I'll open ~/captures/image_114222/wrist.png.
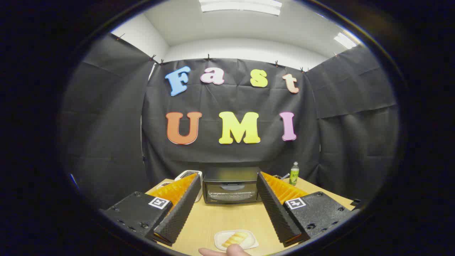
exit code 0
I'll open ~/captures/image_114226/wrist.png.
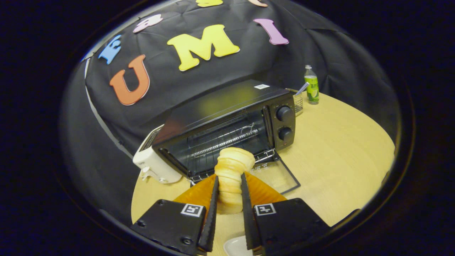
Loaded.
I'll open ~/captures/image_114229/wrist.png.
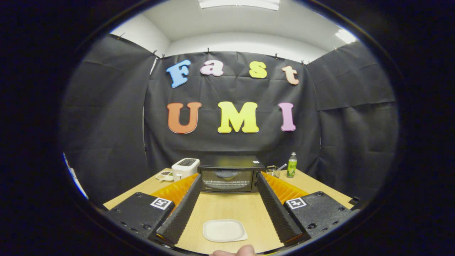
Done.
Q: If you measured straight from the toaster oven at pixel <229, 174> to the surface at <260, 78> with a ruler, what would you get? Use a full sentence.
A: The vector from the toaster oven at pixel <229, 174> to the surface at <260, 78> has a length of 1.014 m.
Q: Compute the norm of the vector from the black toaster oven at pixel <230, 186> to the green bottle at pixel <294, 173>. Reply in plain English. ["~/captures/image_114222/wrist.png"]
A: Straight-line distance, the black toaster oven at pixel <230, 186> to the green bottle at pixel <294, 173>: 0.461 m.
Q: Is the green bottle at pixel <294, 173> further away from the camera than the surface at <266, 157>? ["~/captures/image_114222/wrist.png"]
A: no
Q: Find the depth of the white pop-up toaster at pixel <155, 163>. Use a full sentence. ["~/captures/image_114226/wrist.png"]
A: The distance from the camera to the white pop-up toaster at pixel <155, 163> is 0.251 m.
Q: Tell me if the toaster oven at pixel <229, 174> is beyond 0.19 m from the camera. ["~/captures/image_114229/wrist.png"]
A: yes
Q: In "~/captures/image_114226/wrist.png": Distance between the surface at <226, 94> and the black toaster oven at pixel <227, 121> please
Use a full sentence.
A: The surface at <226, 94> and the black toaster oven at pixel <227, 121> are 0.130 m apart.
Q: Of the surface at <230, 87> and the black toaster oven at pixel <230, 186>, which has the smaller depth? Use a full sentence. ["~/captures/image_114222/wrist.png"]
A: Of the surface at <230, 87> and the black toaster oven at pixel <230, 186>, the one in front from the camera's view is the black toaster oven at pixel <230, 186>.
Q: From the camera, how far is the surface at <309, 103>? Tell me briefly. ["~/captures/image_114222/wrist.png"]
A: The surface at <309, 103> sits 1.017 m from the camera.
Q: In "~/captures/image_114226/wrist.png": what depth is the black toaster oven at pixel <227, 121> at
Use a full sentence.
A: The depth of the black toaster oven at pixel <227, 121> is 0.206 m.
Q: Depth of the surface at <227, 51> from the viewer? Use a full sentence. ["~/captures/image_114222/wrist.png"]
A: The camera sees the surface at <227, 51> at a depth of 1.072 m.
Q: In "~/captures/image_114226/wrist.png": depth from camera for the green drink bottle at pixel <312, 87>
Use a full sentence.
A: The green drink bottle at pixel <312, 87> is at a depth of 0.354 m.
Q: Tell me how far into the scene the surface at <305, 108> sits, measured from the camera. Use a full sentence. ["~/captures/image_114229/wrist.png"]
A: As far as I can tell, the surface at <305, 108> is 0.971 m from the camera.
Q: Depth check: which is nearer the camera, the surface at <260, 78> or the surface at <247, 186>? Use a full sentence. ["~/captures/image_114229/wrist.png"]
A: Of the surface at <260, 78> and the surface at <247, 186>, nearest the camera position is the surface at <247, 186>.
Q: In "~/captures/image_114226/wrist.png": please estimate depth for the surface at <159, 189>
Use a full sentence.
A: The camera sees the surface at <159, 189> at a depth of 0.298 m.
